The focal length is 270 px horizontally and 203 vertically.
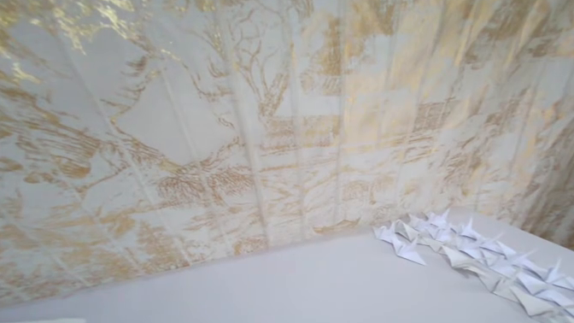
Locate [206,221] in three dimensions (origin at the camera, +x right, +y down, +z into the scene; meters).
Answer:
(-0.117, 0.119, 0.401)

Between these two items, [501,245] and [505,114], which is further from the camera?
[505,114]

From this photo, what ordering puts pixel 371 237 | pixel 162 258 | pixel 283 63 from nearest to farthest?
pixel 283 63
pixel 162 258
pixel 371 237

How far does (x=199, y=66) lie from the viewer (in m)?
0.319

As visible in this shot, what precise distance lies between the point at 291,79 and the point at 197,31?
0.103 meters

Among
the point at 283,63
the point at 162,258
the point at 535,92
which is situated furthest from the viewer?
the point at 535,92

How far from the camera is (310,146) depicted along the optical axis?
39.0 cm

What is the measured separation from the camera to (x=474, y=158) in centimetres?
55.8

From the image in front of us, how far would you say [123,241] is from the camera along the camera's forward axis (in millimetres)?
381

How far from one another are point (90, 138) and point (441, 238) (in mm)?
559

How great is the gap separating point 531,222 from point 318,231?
74.6 cm

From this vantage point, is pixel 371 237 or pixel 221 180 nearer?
pixel 221 180

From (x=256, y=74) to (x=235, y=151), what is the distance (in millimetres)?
117

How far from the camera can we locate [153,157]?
342mm

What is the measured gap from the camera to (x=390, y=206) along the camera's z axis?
51.7 centimetres

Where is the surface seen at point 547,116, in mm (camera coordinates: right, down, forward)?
(565, -134, 544)

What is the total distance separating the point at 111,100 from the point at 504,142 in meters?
0.701

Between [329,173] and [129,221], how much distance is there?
0.938 ft

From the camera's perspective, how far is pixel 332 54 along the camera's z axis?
35.1cm

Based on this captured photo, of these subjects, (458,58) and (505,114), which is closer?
(458,58)

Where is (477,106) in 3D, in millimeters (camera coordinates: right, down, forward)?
(348, -133, 481)

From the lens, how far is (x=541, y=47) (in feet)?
1.608

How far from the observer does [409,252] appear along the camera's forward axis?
409 millimetres
